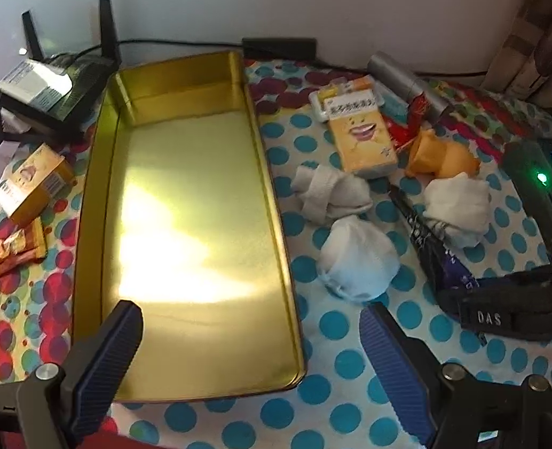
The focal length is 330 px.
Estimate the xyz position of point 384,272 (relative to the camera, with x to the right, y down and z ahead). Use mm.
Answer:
(85, 38, 248)

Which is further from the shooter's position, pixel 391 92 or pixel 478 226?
pixel 391 92

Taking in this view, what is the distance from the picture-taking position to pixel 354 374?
0.231 meters

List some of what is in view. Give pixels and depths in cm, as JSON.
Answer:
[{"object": "empty gold tin", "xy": [191, 217], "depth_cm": 28.4}]

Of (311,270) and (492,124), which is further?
(492,124)

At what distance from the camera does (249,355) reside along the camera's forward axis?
9.09 inches

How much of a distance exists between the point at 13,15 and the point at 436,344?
0.645 m

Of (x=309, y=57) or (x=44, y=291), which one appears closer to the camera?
(x=44, y=291)

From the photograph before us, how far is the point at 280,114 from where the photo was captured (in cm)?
35.3

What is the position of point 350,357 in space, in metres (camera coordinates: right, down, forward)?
(0.058, 0.103, 0.237)

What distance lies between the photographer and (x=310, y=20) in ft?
1.193

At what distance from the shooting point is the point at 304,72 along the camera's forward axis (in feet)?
1.280

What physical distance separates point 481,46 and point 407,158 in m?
0.250

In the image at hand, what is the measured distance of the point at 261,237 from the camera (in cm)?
27.6

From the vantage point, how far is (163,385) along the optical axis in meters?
0.215

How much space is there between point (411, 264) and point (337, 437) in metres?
0.158

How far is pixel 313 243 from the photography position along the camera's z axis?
0.282 metres

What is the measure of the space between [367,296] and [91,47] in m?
0.469
